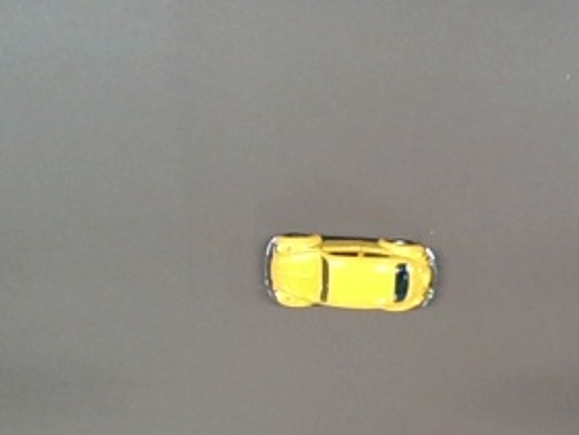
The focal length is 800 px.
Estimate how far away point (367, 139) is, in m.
0.515
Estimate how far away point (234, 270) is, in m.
0.541
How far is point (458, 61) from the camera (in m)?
0.501
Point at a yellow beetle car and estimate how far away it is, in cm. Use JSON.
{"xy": [371, 274], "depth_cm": 50.9}
